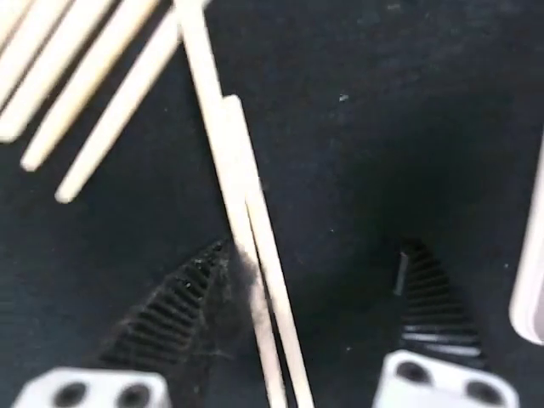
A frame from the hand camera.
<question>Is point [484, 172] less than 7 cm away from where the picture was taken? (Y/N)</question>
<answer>N.</answer>
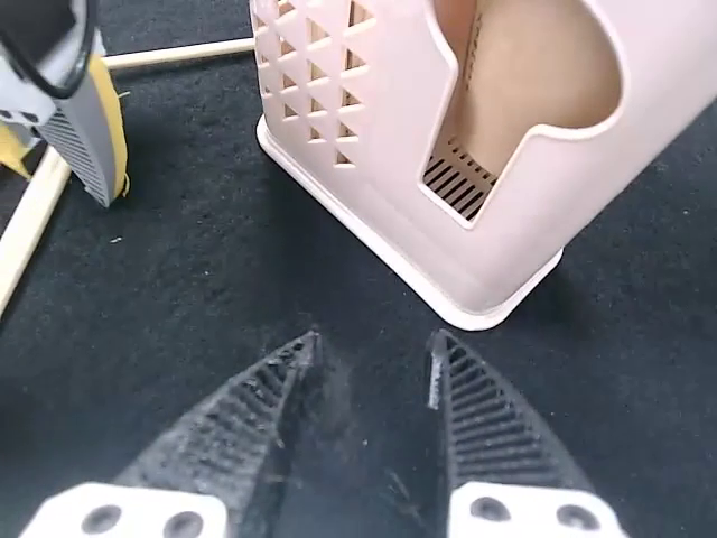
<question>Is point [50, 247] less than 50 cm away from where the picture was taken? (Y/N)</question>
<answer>Y.</answer>
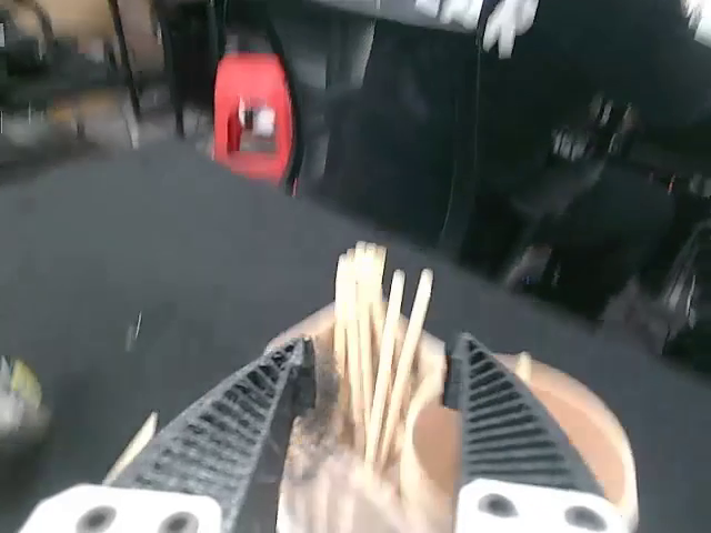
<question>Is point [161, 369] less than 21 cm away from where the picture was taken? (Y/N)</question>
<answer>N.</answer>
